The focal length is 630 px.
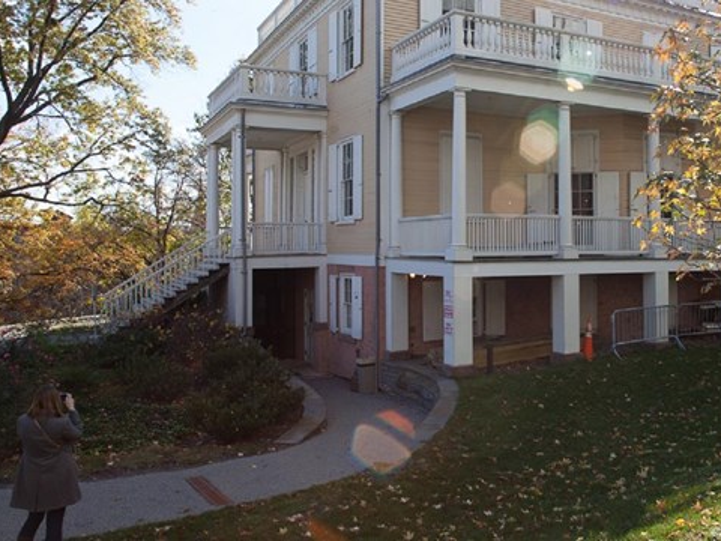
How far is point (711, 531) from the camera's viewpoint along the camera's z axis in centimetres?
490

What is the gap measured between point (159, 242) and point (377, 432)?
24463 millimetres

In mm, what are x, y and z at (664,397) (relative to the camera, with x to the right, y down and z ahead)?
(5003, 2093, 10640)

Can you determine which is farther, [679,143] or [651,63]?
[651,63]

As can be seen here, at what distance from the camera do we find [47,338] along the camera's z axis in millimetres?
12598

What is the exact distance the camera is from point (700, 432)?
29.1 ft

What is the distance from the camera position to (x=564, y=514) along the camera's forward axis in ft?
20.6

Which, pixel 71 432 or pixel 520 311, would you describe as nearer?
pixel 71 432

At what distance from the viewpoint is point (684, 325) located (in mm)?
16339

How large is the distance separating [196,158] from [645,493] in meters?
29.0

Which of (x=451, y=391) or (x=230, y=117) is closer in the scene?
(x=451, y=391)

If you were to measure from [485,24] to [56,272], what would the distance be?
20.8 m

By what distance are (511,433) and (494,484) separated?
1940mm

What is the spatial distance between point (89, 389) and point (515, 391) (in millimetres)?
7759

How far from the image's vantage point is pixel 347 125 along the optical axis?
1632cm

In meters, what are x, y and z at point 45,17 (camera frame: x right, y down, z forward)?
(-8.71, -7.01, 16.95)

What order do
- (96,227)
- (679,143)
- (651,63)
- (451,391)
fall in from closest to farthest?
1. (679,143)
2. (451,391)
3. (651,63)
4. (96,227)

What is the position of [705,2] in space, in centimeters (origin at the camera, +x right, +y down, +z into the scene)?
(336, -262, 632)

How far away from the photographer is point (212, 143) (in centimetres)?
1862

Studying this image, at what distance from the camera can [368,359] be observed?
46.8ft

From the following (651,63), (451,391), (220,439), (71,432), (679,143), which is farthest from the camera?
(651,63)

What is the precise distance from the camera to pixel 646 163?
660 inches

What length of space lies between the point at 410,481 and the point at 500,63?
8876 mm
